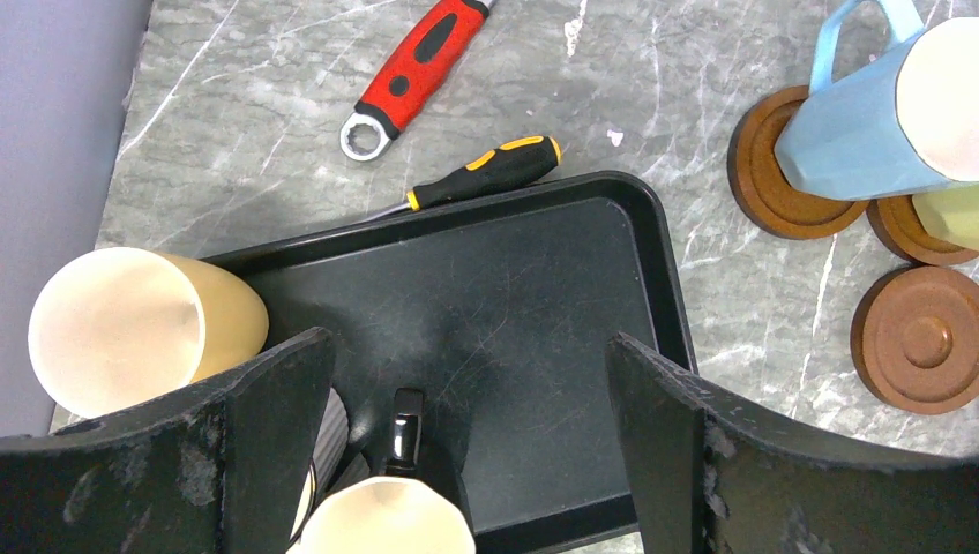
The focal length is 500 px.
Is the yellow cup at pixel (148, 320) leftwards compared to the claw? Yes.
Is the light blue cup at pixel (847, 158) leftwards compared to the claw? No.
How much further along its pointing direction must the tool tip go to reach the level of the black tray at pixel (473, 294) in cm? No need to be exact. 13 cm.
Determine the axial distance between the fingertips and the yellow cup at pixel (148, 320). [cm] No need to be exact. 8 cm.
